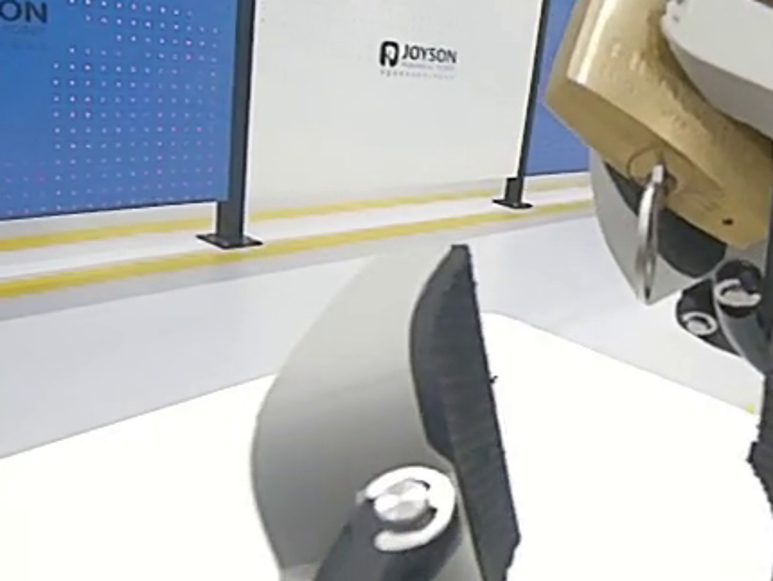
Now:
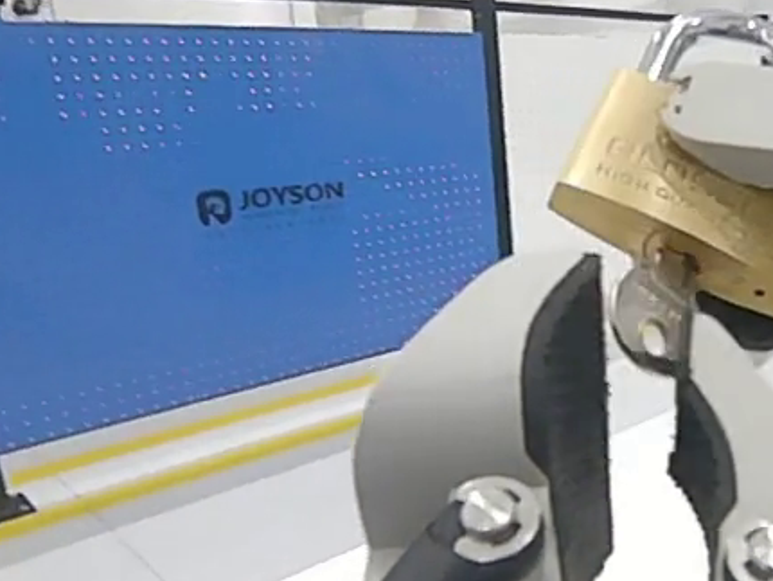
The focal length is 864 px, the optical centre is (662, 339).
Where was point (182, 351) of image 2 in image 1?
out of view
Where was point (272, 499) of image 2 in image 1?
out of view
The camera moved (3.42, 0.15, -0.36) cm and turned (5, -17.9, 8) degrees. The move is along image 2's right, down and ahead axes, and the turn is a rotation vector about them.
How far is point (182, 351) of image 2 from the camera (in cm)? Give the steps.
In image 1: out of view, so can't triangulate
Depth by eye ≈ 209.6 cm
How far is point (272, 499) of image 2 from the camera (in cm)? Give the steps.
In image 1: out of view, so can't triangulate
Depth by eye ≈ 191.8 cm
